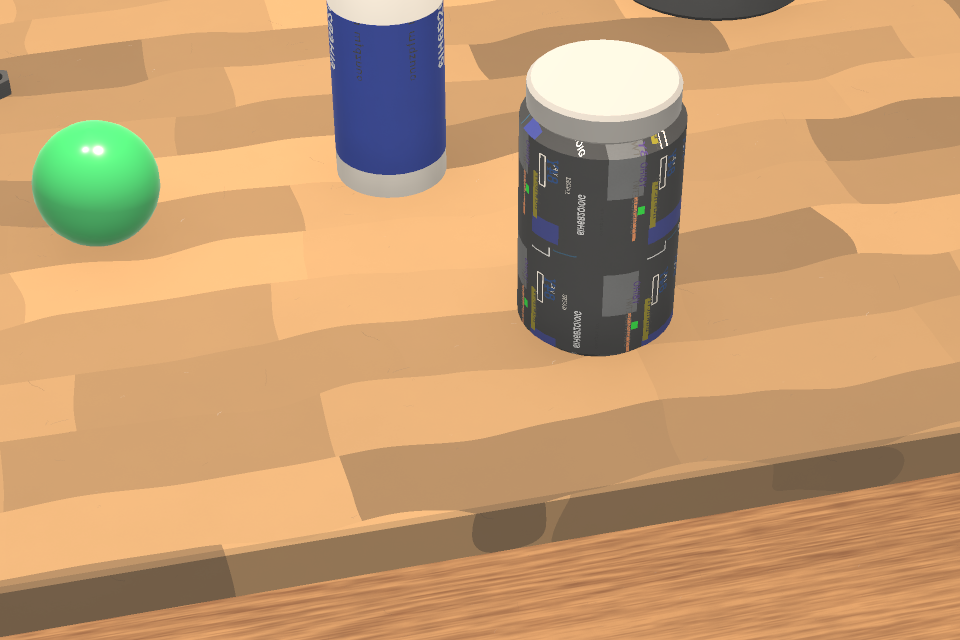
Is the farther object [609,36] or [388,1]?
[609,36]

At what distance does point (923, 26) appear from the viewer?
1164mm

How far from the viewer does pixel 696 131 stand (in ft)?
3.51

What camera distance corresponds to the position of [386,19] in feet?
3.11

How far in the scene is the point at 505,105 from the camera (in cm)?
109.2

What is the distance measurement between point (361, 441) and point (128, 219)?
19.0 cm

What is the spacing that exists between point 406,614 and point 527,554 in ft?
0.53

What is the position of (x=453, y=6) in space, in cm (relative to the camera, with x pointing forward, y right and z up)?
(118.7, -1.7, 20.0)

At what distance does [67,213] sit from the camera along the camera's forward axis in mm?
943

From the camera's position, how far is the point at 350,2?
0.95 m

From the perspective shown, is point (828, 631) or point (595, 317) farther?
point (828, 631)

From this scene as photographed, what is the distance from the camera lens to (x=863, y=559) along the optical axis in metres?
2.07

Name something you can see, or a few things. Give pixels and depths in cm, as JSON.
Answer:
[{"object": "jar", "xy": [599, 196], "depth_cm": 84.2}]

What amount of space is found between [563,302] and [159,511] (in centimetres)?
21.3

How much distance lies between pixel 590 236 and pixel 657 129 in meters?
0.06

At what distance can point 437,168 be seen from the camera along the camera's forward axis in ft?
3.35

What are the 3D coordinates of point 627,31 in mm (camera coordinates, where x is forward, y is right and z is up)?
(1161, 92, 180)

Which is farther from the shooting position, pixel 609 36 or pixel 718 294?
pixel 609 36
